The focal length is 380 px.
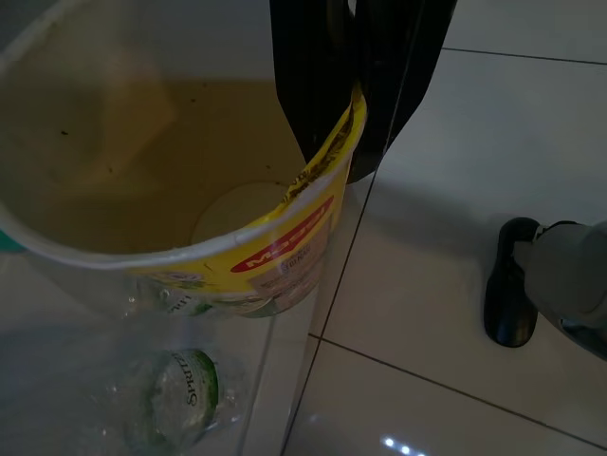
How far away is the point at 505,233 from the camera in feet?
1.848

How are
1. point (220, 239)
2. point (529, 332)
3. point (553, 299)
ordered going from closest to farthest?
point (220, 239), point (553, 299), point (529, 332)

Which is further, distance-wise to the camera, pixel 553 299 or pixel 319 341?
pixel 319 341

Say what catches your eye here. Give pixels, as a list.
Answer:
- yellow tub (191, 190)
- Sprite bottle (181, 393)

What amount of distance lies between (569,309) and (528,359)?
0.288 meters

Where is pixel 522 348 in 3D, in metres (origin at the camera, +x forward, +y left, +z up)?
(0.560, -0.329, -0.171)

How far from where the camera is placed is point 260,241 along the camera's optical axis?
0.062 m

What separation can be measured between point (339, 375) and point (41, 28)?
578 mm

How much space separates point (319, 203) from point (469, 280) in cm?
59.2

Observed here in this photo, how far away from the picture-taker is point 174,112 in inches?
5.06

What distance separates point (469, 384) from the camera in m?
0.556

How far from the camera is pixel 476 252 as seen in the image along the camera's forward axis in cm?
59.8

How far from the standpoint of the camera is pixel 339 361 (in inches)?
23.21

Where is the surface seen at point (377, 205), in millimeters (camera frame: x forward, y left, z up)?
(639, -126, 49)

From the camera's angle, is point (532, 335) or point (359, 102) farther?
point (532, 335)

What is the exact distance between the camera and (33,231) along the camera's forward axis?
0.214 feet

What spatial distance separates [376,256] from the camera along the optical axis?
2.042ft

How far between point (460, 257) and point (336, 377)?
10.74 inches
